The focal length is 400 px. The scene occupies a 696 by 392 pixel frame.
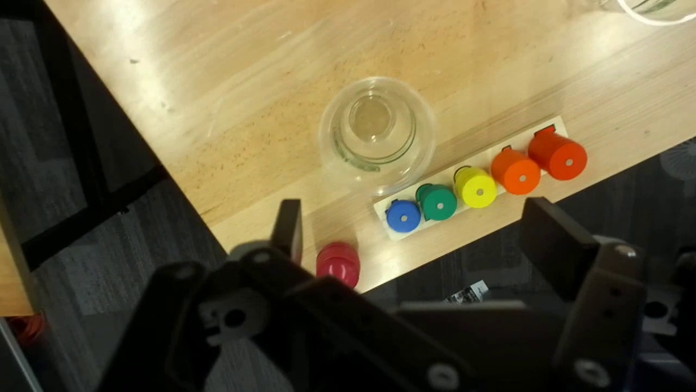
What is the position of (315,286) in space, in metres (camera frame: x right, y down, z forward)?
(-0.009, 0.023, 0.095)

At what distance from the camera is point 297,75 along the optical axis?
0.415m

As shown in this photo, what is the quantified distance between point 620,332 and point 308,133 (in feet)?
1.253

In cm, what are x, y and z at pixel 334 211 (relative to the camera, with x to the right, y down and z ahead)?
(-2.0, 2.3, 46.6)

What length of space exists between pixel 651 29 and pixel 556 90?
0.332 feet

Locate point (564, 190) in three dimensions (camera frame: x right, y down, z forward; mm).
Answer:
(240, -1, 449)

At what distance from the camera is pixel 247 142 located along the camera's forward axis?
44.0 cm

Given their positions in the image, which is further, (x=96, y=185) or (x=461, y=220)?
(x=96, y=185)

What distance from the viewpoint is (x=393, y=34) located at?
0.399 metres

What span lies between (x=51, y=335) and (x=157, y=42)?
173.9 cm

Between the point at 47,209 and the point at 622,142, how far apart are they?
5.638ft

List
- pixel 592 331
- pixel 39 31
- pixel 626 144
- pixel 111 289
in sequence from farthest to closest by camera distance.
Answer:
1. pixel 111 289
2. pixel 39 31
3. pixel 626 144
4. pixel 592 331

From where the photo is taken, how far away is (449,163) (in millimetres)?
444

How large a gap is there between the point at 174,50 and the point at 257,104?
0.321 ft

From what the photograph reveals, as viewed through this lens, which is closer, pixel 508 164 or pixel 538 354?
pixel 538 354

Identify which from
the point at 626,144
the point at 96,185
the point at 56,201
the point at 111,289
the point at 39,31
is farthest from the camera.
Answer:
the point at 111,289

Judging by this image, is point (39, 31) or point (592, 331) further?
point (39, 31)

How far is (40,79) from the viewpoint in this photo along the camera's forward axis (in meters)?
1.274

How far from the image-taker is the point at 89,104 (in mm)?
1302

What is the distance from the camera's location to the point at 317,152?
0.442 m

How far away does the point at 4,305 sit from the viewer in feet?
2.269

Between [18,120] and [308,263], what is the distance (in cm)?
137.9

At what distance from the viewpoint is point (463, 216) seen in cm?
46.4
